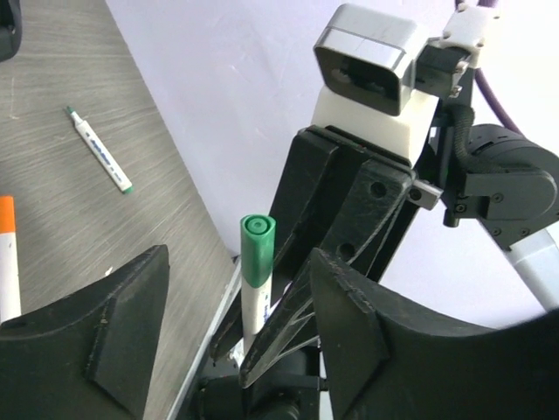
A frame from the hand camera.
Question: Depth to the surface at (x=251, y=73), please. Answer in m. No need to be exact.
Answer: 0.58 m

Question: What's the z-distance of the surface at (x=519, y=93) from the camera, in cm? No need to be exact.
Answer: 56 cm

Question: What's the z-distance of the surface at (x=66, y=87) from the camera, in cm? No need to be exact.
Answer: 39 cm

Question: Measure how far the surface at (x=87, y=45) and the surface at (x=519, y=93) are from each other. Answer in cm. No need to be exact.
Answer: 58 cm

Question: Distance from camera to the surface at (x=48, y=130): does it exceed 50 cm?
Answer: no

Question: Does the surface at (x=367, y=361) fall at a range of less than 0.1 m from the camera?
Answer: yes

